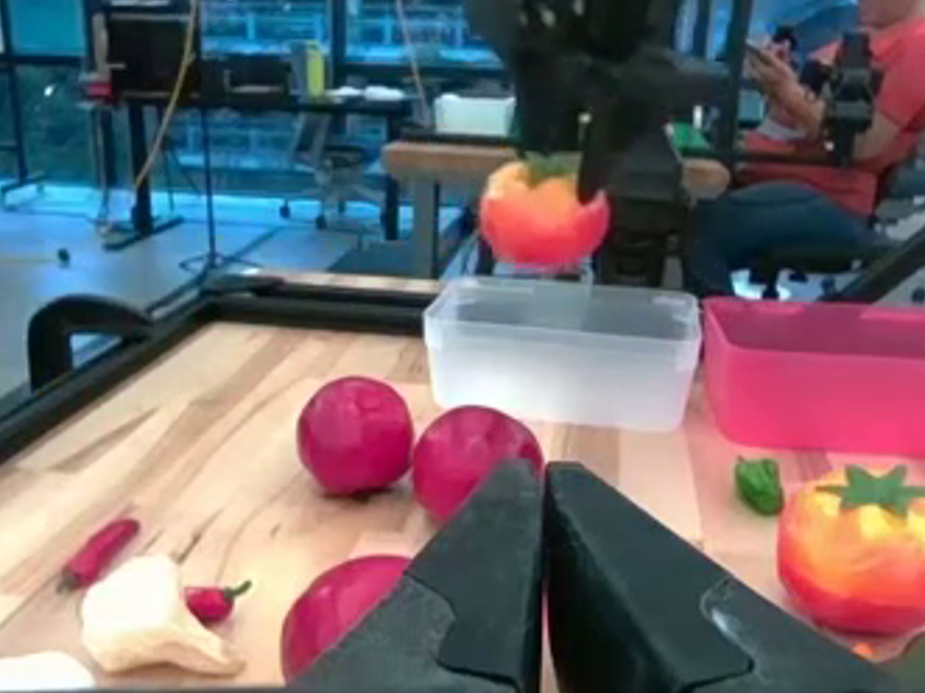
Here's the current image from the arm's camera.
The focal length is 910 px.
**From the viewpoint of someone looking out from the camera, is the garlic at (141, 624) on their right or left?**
Left.

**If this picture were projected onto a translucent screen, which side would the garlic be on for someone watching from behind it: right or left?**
Right.

